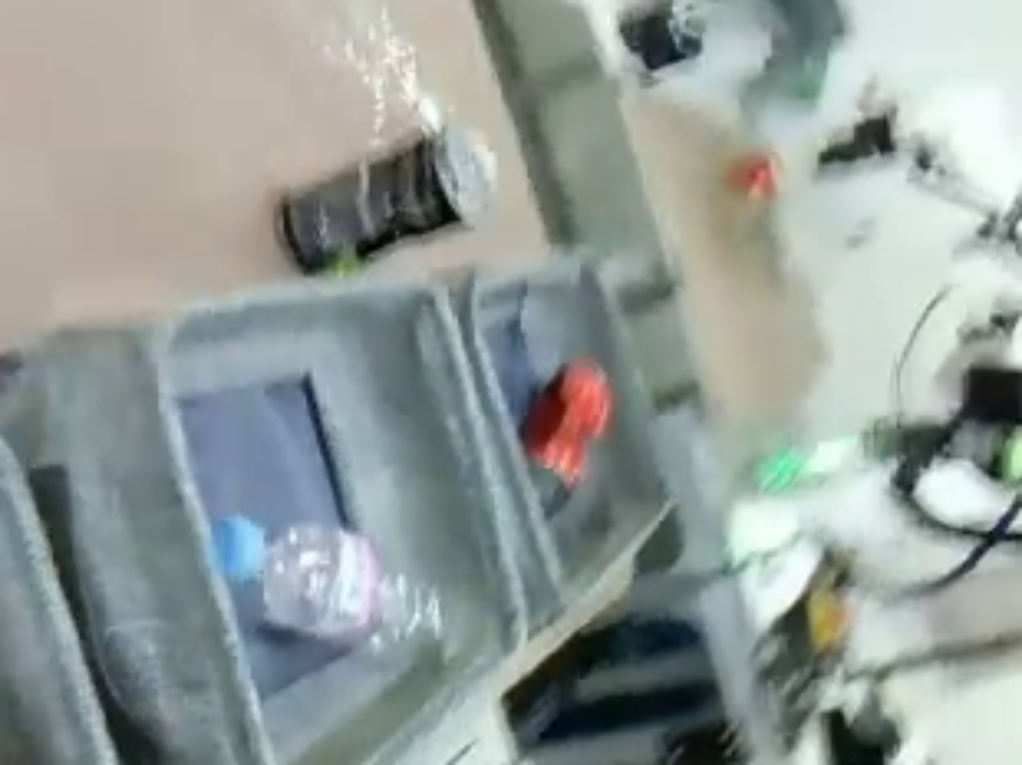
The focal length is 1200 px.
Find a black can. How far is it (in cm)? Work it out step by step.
Position in the image: (387, 212)
Edge pixels: (282, 238), (493, 160)
Size in pixels = √((493 − 282)² + (238 − 160)²) = 225 px
Actual size ≈ 13.3 cm
Distance from the camera = focal length × actual size ÷ size in pixels = 1200 × 13.3 ÷ 225 = 70.9 cm
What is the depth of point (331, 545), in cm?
59.2
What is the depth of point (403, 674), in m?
0.664
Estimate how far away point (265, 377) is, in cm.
65.0
